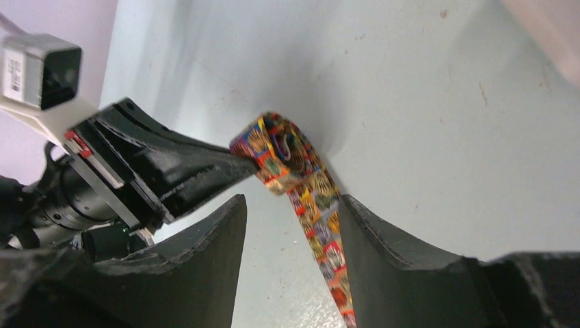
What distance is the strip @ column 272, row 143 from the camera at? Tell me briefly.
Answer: Close to 232 mm.
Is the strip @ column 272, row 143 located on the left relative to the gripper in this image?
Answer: Yes.
